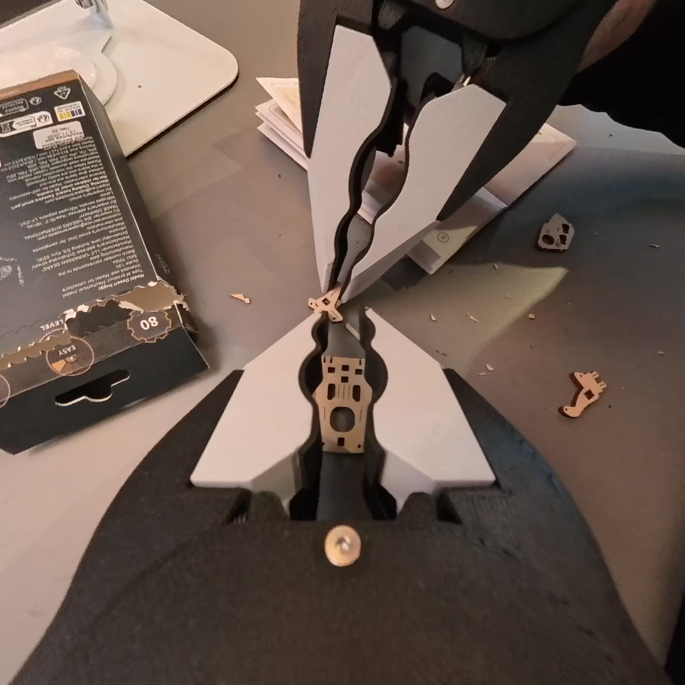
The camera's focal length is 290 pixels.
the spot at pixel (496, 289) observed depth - 18.2 cm
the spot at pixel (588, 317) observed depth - 17.8 cm
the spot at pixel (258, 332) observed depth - 16.6 cm
